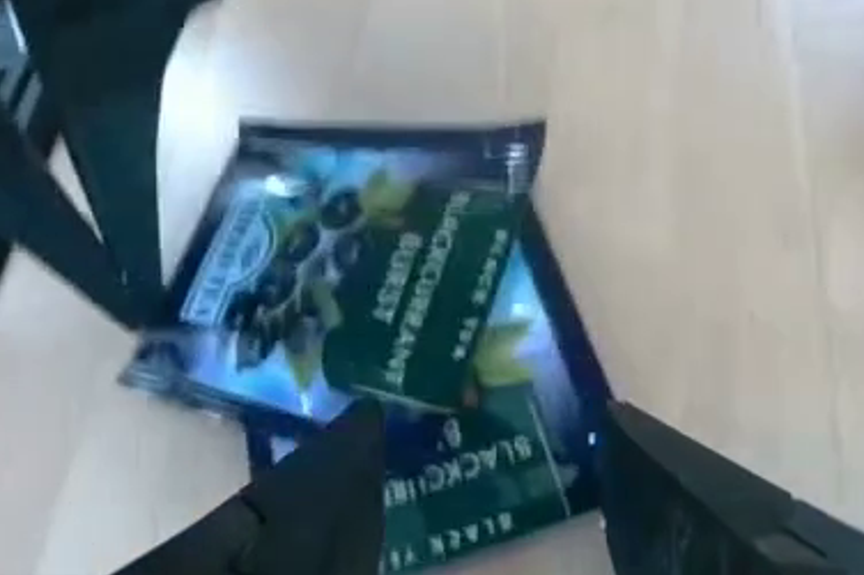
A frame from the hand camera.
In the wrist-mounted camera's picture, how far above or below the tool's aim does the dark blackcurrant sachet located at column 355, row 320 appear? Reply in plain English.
Target offset 0.011 metres up.
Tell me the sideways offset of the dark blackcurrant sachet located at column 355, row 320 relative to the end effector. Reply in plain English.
That's 0.023 metres to the left.
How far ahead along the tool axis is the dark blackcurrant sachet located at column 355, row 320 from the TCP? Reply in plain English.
0.029 metres along the approach axis.
